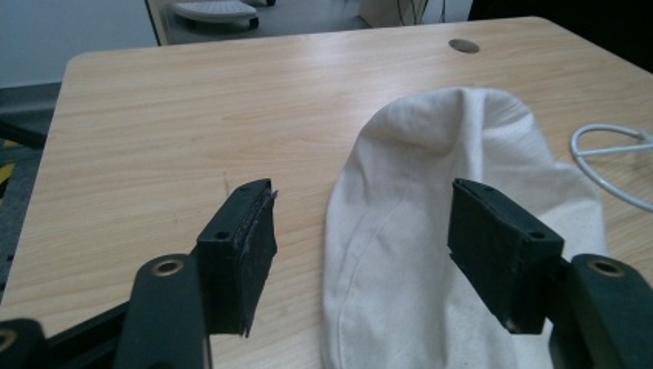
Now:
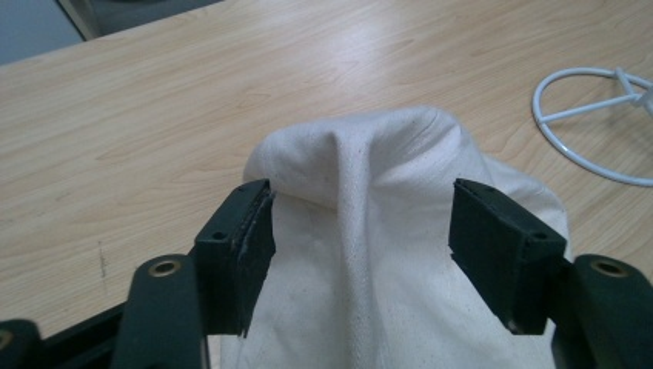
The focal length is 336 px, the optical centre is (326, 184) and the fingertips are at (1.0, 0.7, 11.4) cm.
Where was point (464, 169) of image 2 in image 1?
[534, 141]
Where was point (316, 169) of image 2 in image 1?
[439, 117]
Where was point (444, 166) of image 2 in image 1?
[521, 135]
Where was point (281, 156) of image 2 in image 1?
[412, 107]
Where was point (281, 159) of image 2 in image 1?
[412, 109]
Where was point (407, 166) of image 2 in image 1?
[496, 129]
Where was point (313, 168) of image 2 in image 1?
[437, 115]
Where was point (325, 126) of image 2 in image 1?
[452, 88]
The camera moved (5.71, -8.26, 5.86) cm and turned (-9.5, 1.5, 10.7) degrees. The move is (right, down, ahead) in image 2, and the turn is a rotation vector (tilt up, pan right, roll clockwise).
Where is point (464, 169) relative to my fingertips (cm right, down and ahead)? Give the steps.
Match in image 1: (534, 141)
Lens distortion: small
With the camera's turn undone = (534, 141) rotated by (9.5, -1.5, -10.7) degrees = (514, 45)
Shift in y = 45 - 169 = -124 px
Pixels from centre = 45 - 184 = -139 px
Depth = (focal length * move down - pixels from centre * move ahead) / shift = (336 * (-8.26) - (-139) * 5.86) / (-124) = (-2775.36 - (-814.54)) / (-124) = -1960.82 / (-124) = 15.8 cm
Right of the camera = (x - centre x) * depth / focal length = (464 - 326) * 15.8 / 336 = 6.5 cm
Down from the camera = (y - centre y) * depth / focal length = (169 - 184) * 15.8 / 336 = -0.7 cm
From the fingertips = (right, down, depth) - fingertips = (6.5, -0.7, 15.8) - (1.0, 0.7, 11.4) = (5.5, -1.4, 4.4) cm
If I closed now, would that point be between the fingertips? no
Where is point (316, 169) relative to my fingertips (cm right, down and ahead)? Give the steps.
Match in image 1: (439, 117)
Lens distortion: small
With the camera's turn undone = (439, 117) rotated by (9.5, -1.5, -10.7) degrees = (415, 37)
Shift in y = 37 - 169 = -132 px
Pixels from centre = 37 - 184 = -147 px
Depth = (focal length * move down - pixels from centre * move ahead) / shift = (336 * (-8.26) - (-147) * 5.86) / (-132) = (-2775.36 - (-861.42)) / (-132) = -1913.94 / (-132) = 14.5 cm
Right of the camera = (x - centre x) * depth / focal length = (316 - 326) * 14.5 / 336 = -0.4 cm
Down from the camera = (y - centre y) * depth / focal length = (169 - 184) * 14.5 / 336 = -0.6 cm
From the fingertips = (right, down, depth) - fingertips = (-0.4, -0.6, 14.5) - (1.0, 0.7, 11.4) = (-1.4, -1.3, 3.1) cm
If I closed now, would that point be between the fingertips? no
